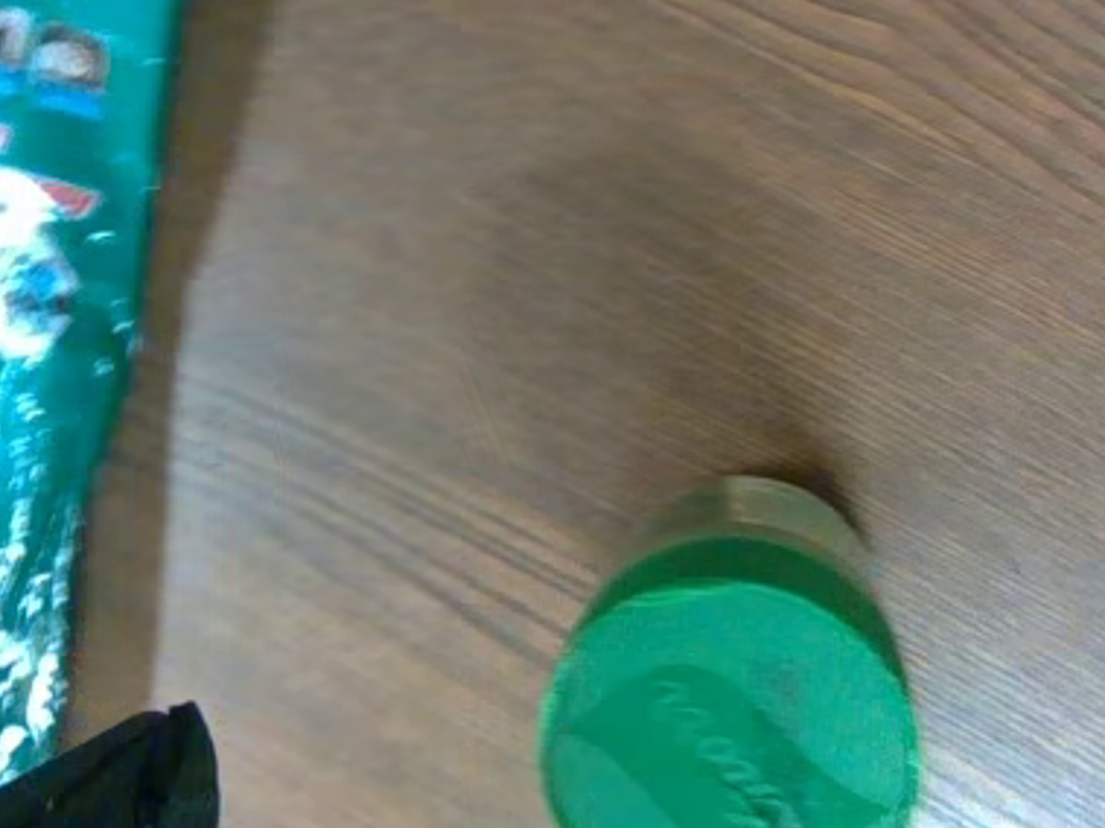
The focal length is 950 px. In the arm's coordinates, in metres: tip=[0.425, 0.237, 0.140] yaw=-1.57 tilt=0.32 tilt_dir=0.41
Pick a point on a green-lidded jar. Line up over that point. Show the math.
Green-lidded jar: pixel (727, 709)
Spot straight below the gripper: (690, 589)
Error right in the image ~ 0.007 m
Error up in the image ~ -0.020 m
Image right, in the arm's axes = (cos(yaw), sin(yaw)) = (cos(-1.57), sin(-1.57)) = (0.001, -1.000)
Image up, in the arm's axes = (-sin(yaw), cos(yaw)) = (1.000, 0.001)
Move = error right * image right + error up * image up = 0.007 * (0.001, -1.000) + (-0.020) * (1.000, 0.001) = (-0.020, -0.007) m
Goal = tip + move = (0.425, 0.237) + (-0.020, -0.007) = (0.405, 0.230) m
Distance to move = sqrt((-0.020)**2 + (-0.007)**2) = 0.021 m
Lined up already (within 0.02 m)? 0.021 >= 0.02, so no
